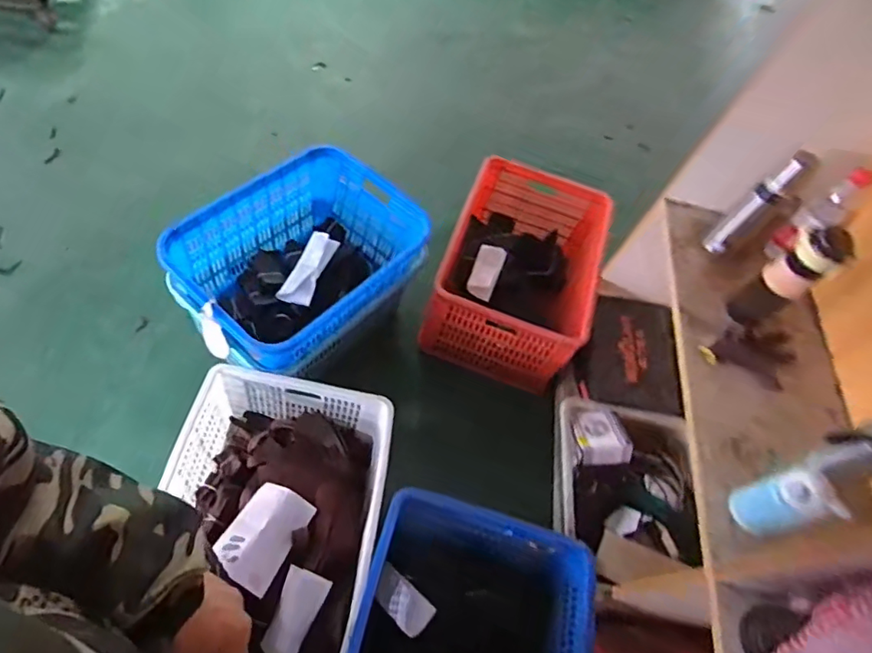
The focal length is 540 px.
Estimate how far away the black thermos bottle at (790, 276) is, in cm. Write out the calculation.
Edge pixels: (730, 319), (847, 230)
Physical size ≈ 26.2 cm
Size in the image = √((847 - 730)² + (319 - 230)²) = 147 px
Distance = focal length × physical size / size in the image = 540 × 26.2 / 147 = 96.2 cm
